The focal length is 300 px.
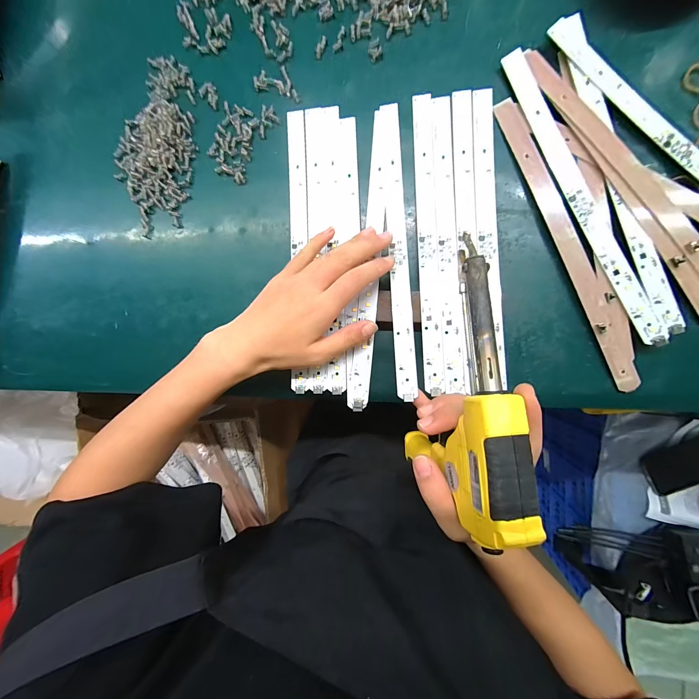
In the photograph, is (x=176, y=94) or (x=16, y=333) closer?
(x=176, y=94)

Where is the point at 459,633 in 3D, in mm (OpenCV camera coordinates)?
(70, 180, 188)

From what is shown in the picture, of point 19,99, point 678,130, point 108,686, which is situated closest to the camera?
point 108,686

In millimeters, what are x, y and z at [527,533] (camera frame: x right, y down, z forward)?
(93, 95, 154)

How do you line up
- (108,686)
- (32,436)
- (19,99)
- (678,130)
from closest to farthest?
(108,686) < (678,130) < (19,99) < (32,436)

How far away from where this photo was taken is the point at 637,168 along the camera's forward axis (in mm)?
254

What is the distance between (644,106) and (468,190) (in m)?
0.158

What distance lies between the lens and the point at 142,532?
232 mm

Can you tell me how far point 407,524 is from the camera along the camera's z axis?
0.284 metres

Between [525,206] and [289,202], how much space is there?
22.8 cm

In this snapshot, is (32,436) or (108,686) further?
(32,436)

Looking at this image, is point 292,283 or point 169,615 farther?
point 292,283

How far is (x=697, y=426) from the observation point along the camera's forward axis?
0.567 meters

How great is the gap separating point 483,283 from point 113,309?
1.290ft

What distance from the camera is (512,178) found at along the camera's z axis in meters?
0.276

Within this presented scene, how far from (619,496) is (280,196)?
81.8cm

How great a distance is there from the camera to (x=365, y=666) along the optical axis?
0.164 m

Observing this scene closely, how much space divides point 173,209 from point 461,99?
1.035ft

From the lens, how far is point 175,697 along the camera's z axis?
151mm

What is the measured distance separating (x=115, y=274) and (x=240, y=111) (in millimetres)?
228

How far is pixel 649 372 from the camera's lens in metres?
0.260

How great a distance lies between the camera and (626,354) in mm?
261

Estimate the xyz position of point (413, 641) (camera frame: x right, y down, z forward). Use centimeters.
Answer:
(3.9, 17.8, 18.1)
